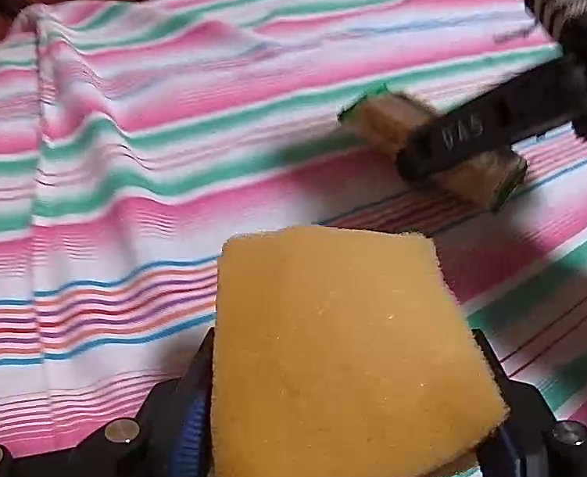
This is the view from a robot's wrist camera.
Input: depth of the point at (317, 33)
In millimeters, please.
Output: 357 millimeters.
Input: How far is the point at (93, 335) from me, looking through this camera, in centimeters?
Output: Roughly 18.0 centimeters from the viewpoint.
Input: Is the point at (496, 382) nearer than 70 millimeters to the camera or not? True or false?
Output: False
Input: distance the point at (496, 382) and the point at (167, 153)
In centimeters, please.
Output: About 21.5 centimeters.
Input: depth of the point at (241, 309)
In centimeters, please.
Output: I'd say 10.6 centimeters.
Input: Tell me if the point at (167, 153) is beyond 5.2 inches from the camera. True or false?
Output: True
